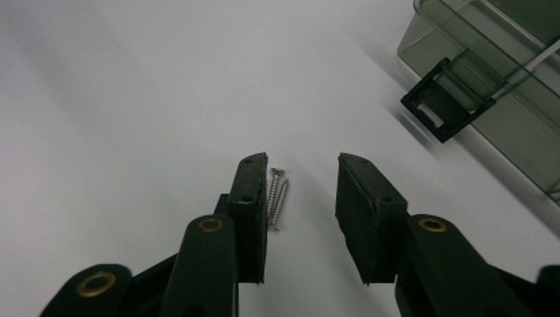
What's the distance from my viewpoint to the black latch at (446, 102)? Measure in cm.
13cm.
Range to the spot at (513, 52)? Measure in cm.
15cm.
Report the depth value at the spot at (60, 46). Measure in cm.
17cm.
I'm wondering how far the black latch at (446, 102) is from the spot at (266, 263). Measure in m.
0.10m.
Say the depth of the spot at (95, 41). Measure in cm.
17cm.
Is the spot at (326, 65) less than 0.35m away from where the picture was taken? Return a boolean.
True
